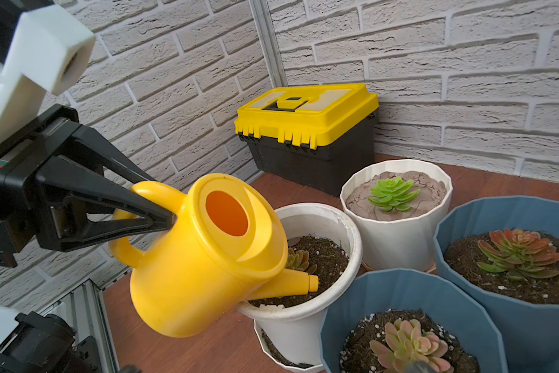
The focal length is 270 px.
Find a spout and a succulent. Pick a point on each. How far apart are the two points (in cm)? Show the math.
Spout: pixel (293, 282), depth ≈ 27.5 cm
Succulent: pixel (416, 346), depth ≈ 23.3 cm
Offset across the image ≈ 11.2 cm
Depth offset = 27.5 - 23.3 = 4.2 cm
Total distance = √(offset across the image² + depth offset²) = √(11.2² + 4.2²) = 12.0 cm
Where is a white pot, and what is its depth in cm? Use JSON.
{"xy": [398, 241], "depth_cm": 34.5}
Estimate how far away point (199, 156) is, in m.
0.795
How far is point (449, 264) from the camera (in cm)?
30.0
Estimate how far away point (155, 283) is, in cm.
22.9
